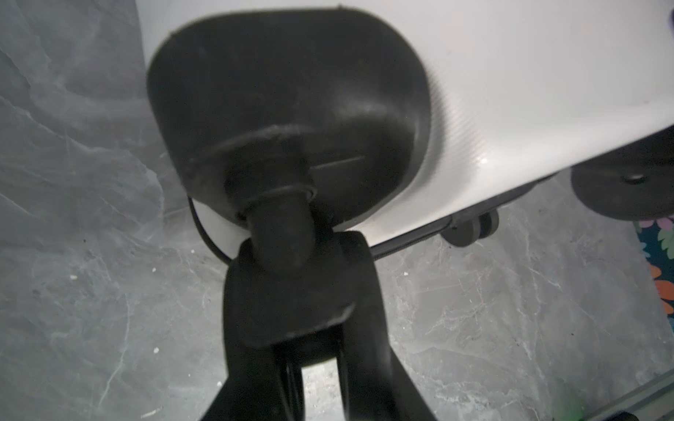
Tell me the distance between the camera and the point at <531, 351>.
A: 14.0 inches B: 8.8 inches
A
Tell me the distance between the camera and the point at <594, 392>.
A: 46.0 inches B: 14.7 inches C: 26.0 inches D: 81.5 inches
B
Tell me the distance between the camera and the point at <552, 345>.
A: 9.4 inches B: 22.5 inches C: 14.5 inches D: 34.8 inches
C
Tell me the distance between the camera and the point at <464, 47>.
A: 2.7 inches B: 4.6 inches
A
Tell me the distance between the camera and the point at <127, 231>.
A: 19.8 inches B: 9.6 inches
B
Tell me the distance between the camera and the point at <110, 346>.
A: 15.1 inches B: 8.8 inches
B
